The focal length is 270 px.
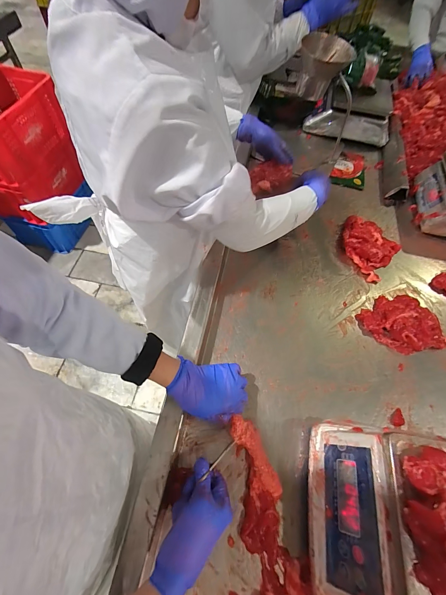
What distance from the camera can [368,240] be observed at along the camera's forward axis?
2.229ft

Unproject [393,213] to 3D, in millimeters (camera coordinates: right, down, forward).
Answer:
(492, -243, 794)

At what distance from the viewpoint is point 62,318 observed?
0.347 meters

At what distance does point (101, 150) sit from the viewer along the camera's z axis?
0.378 m

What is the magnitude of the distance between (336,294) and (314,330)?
11.6 cm

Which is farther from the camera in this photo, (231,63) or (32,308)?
(231,63)

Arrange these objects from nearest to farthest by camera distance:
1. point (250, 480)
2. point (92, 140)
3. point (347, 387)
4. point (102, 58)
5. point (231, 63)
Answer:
point (102, 58) → point (92, 140) → point (250, 480) → point (347, 387) → point (231, 63)

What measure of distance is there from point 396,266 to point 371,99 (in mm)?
579

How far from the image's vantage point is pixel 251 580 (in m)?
0.400

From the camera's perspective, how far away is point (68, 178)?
1.489 meters

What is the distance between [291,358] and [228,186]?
35.9cm

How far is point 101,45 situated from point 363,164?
0.834 meters

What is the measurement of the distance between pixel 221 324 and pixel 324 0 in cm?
89.1

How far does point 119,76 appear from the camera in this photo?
1.077ft

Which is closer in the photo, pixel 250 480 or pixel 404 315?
pixel 250 480

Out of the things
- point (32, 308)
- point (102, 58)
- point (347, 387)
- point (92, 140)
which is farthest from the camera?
point (347, 387)

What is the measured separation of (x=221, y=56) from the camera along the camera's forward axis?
0.790 m

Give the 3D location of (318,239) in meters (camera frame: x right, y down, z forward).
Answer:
(0.251, -0.152, 0.721)

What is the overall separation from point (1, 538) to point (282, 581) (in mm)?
431

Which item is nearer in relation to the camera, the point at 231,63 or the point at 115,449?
the point at 115,449

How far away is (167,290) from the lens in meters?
0.741

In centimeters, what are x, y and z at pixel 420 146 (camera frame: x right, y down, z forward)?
(62.1, -47.6, 86.6)

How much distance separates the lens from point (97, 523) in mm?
300
